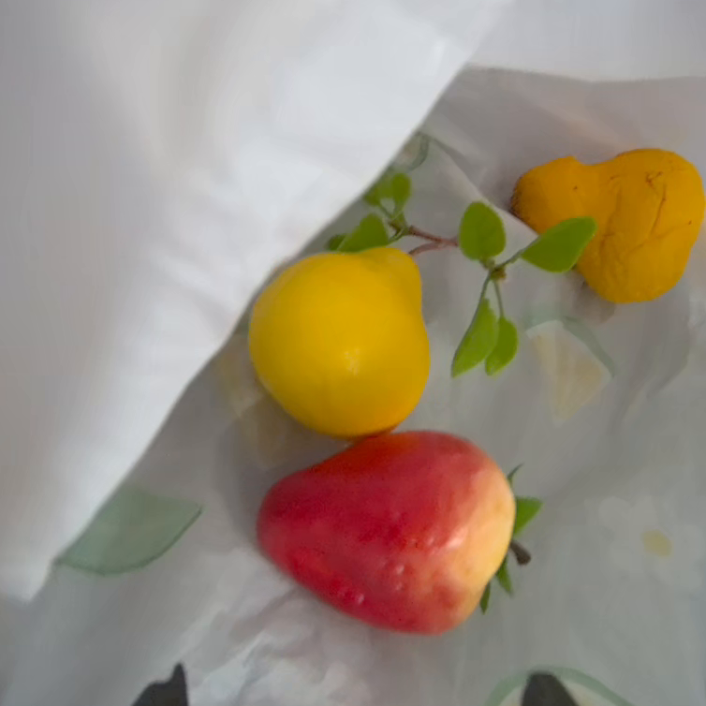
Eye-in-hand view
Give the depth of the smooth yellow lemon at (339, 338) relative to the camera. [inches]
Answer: 7.1 inches from the camera.
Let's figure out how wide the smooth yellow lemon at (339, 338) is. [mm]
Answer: Around 53 millimeters, I'd say.
